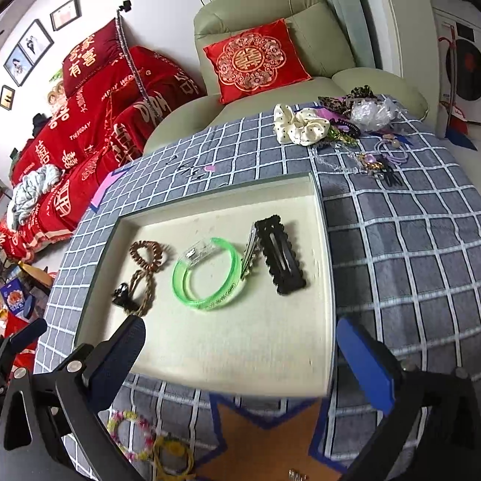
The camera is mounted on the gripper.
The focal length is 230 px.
**Question:** Sweeping a ruler's edge bottom-to-top across the picture, which object does it meet first, the brown star or the black clip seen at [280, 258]?
[a] the black clip
[b] the brown star
**Answer:** [b]

**Question:** If the camera faces along -z, as in OpenGL, which would have the larger z coordinate, the brown star or the black clip?
[a] the brown star
[b] the black clip
**Answer:** [a]

